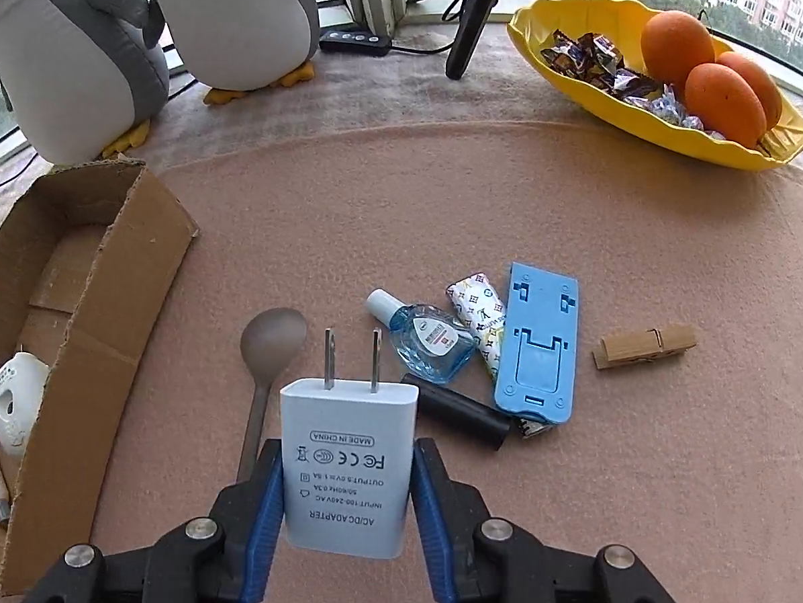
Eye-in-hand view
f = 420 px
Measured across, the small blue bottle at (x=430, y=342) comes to 2.7 cm.
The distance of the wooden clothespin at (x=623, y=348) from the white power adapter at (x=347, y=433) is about 14.6 cm.
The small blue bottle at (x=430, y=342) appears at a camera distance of 18.2 cm.
